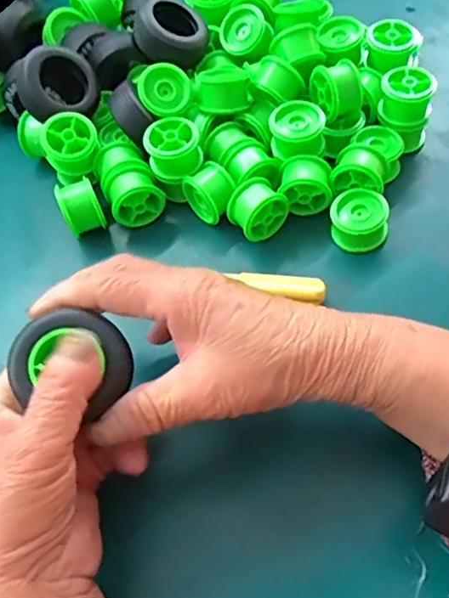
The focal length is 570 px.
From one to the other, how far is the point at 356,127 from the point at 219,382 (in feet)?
0.74

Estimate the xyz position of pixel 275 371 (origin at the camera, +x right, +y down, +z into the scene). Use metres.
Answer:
(0.021, 0.030, 0.227)

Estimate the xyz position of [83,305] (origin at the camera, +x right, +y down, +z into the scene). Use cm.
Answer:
(-5.9, 0.3, 24.6)

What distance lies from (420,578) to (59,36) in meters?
0.42

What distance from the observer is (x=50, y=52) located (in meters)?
0.38

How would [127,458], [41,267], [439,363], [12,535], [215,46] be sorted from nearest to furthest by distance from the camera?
[12,535]
[439,363]
[127,458]
[41,267]
[215,46]

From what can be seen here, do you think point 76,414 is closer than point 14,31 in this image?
Yes

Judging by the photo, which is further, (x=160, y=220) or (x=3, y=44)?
(x=3, y=44)

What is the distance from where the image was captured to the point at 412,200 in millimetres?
368

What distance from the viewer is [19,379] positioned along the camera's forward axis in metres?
0.24

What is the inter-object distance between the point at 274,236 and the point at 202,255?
4.8 cm

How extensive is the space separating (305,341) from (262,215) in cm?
13.4

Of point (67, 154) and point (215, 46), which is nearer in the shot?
point (67, 154)

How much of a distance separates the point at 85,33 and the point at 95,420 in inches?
11.87

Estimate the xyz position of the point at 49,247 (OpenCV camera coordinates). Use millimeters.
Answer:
(-111, -32, 378)

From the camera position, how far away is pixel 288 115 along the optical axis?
0.35 meters

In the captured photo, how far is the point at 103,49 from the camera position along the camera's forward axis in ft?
1.35

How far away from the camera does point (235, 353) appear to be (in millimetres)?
228

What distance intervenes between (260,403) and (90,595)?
105 mm

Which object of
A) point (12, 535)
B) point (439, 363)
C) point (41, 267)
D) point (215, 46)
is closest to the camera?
point (12, 535)

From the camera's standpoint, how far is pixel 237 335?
0.23 meters

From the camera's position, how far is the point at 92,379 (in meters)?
0.23

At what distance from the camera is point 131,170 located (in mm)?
368
